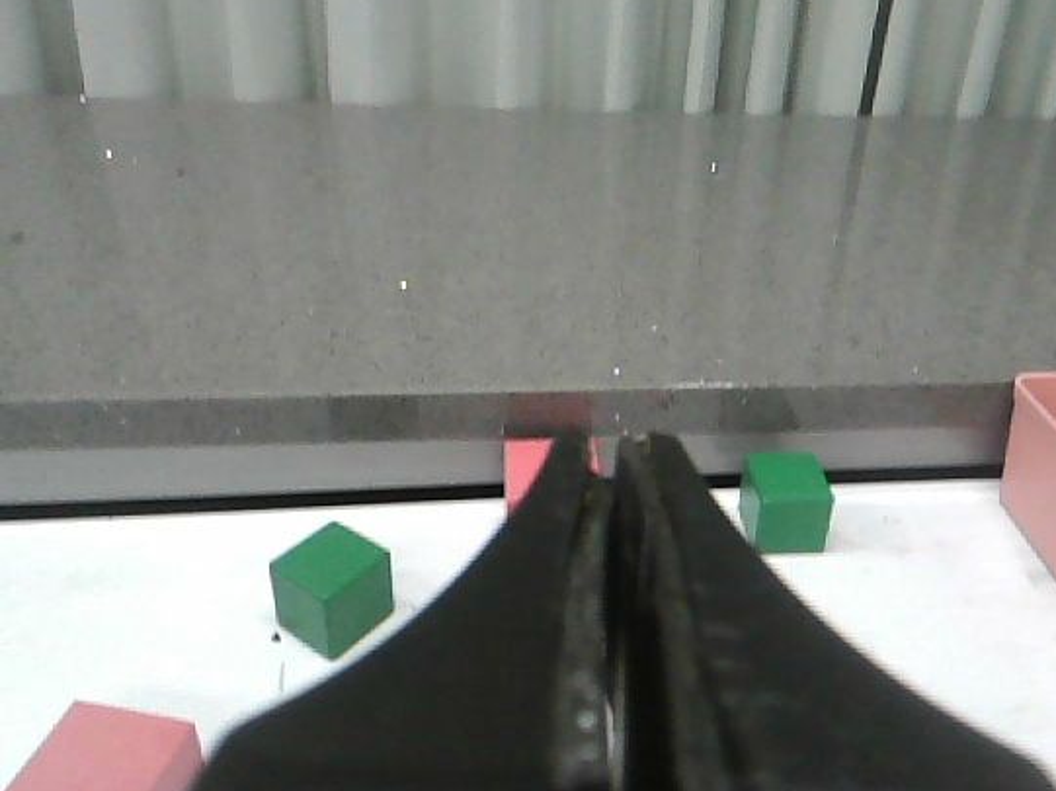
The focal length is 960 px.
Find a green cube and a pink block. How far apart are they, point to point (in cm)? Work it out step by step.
Green cube: at (332, 581), depth ≈ 53.4 cm
Pink block: at (102, 752), depth ≈ 42.3 cm
Offset across the image ≈ 7.9 cm
Depth offset = 53.4 − 42.3 = 11.1 cm
Total distance = √(offset across the image² + depth offset²) = √(7.9² + 11.1²) = 13.6 cm
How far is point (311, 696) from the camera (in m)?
0.06
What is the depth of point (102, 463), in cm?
62.3
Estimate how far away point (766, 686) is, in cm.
6.6
